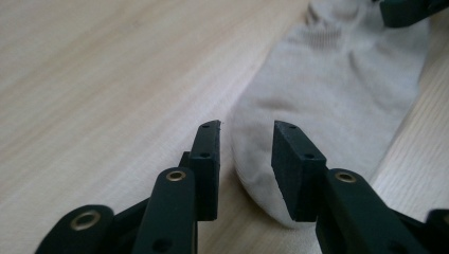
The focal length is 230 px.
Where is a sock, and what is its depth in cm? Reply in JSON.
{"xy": [334, 84], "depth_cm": 14.3}
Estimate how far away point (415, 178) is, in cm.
11.8
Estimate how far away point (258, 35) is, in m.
0.166
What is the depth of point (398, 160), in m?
0.122
